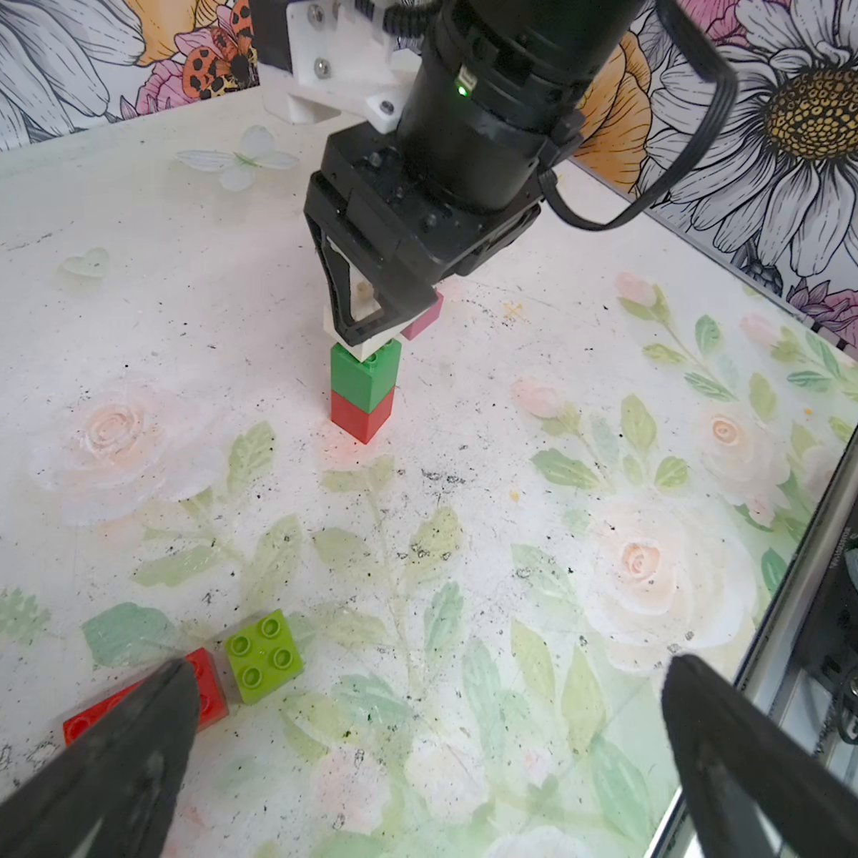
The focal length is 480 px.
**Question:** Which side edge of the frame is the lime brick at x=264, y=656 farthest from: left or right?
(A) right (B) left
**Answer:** (A) right

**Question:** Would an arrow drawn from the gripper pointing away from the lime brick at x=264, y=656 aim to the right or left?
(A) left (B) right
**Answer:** (B) right

